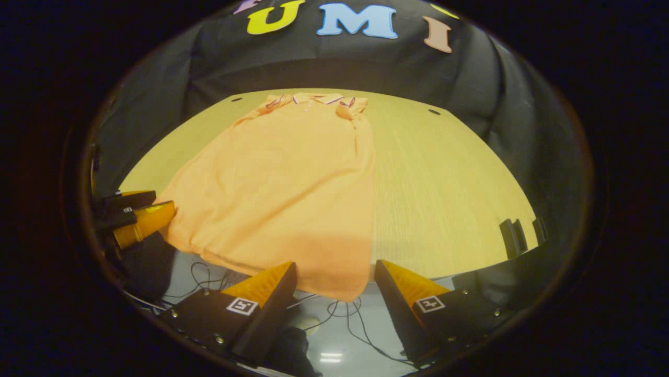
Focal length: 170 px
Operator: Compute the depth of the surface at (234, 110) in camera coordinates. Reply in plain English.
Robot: The distance from the camera to the surface at (234, 110) is 415 mm.
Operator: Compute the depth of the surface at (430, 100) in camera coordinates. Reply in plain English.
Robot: The distance from the camera to the surface at (430, 100) is 589 mm.
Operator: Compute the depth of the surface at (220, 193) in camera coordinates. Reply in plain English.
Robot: The distance from the camera to the surface at (220, 193) is 175 mm.
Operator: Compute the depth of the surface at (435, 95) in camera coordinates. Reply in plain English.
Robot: The distance from the camera to the surface at (435, 95) is 557 mm.
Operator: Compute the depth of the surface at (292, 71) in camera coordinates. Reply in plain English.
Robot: The distance from the camera to the surface at (292, 71) is 554 mm.
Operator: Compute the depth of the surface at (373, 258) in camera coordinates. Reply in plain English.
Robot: The distance from the camera to the surface at (373, 258) is 144 mm.
